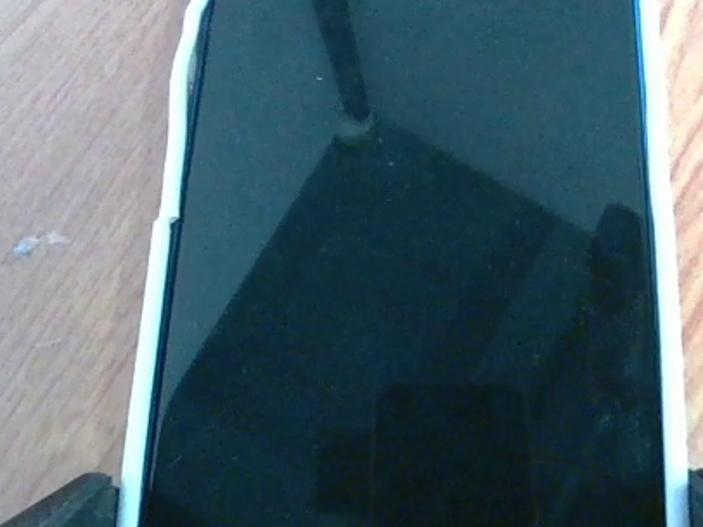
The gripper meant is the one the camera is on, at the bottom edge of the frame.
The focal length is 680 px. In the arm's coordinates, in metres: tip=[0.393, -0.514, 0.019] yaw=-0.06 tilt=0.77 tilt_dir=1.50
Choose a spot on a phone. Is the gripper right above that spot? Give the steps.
Phone: at (404, 465)
Going straight down, the gripper lands at: (395, 515)
Error right in the picture ~ 0.002 m
Error up in the picture ~ 0.007 m
Picture right, in the arm's axes = (cos(yaw), sin(yaw)) = (cos(-0.06), sin(-0.06)) = (0.998, -0.060)
Picture up, in the arm's axes = (-sin(yaw), cos(yaw)) = (0.060, 0.998)
Move = error right * picture right + error up * picture up = 0.002 * (0.998, -0.060) + 0.007 * (0.060, 0.998) = (0.002, 0.007) m
Goal = tip + move = (0.393, -0.514) + (0.002, 0.007) = (0.395, -0.507) m
Length of the move = sqrt(0.002**2 + 0.007**2) = 0.007 m
Lined up (within 0.02 m)? 0.007 < 0.02, so yes
